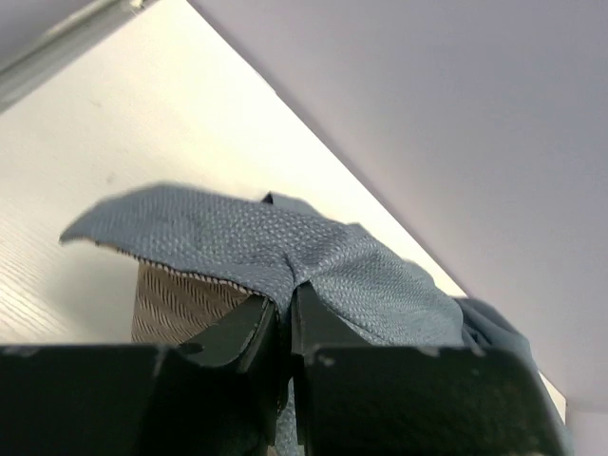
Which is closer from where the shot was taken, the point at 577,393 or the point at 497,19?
the point at 497,19

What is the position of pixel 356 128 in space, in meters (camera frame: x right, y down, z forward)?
(0.069, -0.145, 0.517)

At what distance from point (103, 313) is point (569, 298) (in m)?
0.65

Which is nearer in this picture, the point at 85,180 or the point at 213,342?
the point at 213,342

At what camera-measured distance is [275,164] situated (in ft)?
1.62

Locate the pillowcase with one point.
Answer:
(237,237)

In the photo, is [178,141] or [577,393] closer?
[178,141]

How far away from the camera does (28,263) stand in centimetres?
31.0

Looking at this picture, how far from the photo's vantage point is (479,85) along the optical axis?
0.40m

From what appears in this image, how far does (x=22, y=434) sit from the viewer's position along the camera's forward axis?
3.0 centimetres

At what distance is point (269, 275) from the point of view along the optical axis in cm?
12.4

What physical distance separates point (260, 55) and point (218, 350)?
0.49m

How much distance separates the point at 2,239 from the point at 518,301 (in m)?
0.71

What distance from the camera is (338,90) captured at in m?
0.48

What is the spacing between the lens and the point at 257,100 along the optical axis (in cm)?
50.2

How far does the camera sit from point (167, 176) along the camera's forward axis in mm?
401

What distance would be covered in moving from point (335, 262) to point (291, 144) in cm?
40.2

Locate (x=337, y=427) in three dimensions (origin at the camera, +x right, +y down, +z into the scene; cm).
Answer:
(0.3, 1.6, 3.0)
